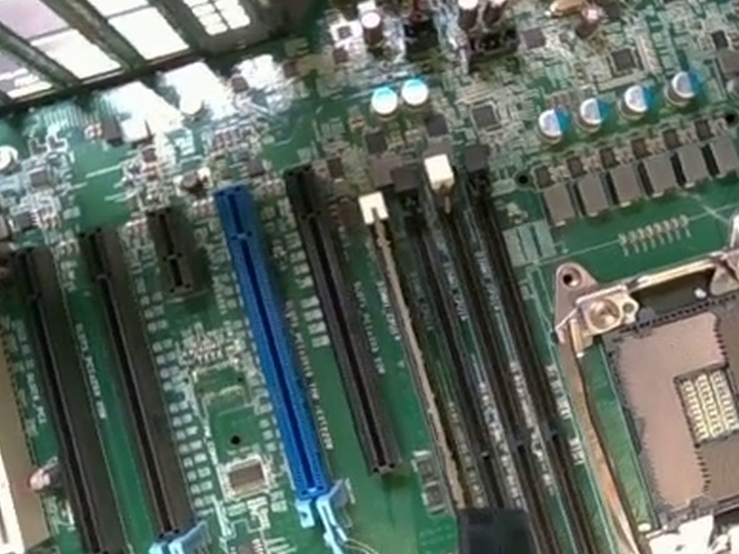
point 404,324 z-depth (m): 0.220
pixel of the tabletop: Not in this picture.
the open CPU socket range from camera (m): 0.213
